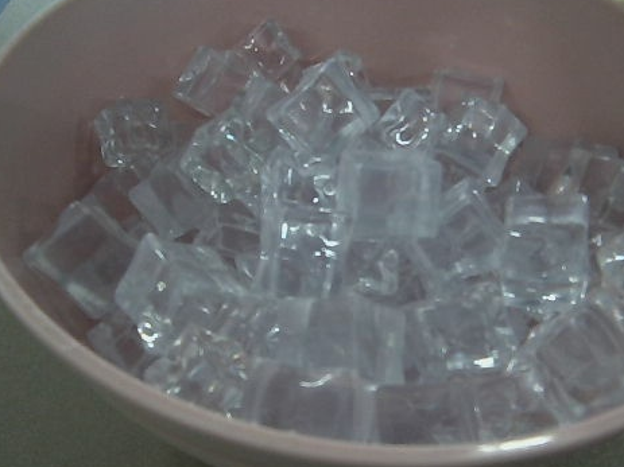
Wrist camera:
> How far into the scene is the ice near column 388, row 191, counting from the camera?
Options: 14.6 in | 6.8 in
6.8 in
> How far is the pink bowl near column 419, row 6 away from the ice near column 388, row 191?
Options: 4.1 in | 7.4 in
4.1 in
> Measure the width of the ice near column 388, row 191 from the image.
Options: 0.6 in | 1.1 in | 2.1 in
1.1 in
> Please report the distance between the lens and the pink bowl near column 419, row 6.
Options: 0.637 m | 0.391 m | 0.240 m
0.240 m
